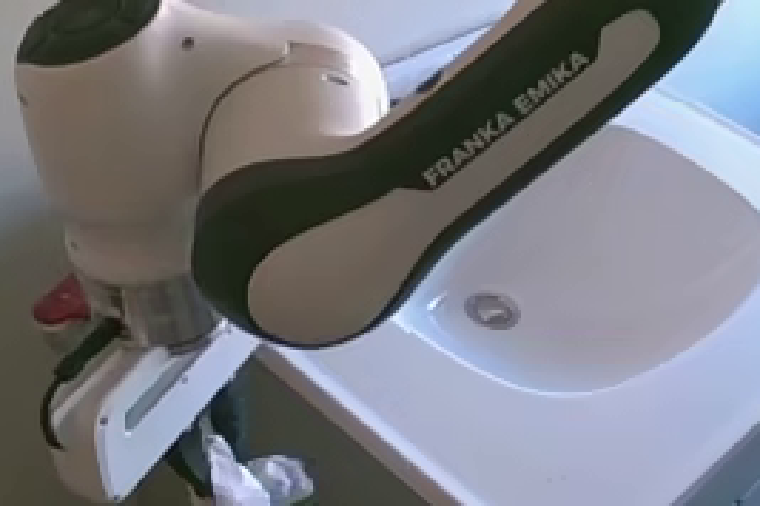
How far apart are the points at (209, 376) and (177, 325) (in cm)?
7.8
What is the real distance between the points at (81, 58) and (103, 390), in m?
0.18
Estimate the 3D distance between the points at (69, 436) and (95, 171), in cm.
15.3
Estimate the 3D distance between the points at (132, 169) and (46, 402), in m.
0.14
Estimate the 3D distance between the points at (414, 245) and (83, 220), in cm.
17.7
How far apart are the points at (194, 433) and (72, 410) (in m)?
0.11
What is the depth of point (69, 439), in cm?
59.2
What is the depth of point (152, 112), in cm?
51.0
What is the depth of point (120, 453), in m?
0.61
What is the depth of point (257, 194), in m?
0.46
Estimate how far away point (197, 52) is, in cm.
51.3
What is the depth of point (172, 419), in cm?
64.6
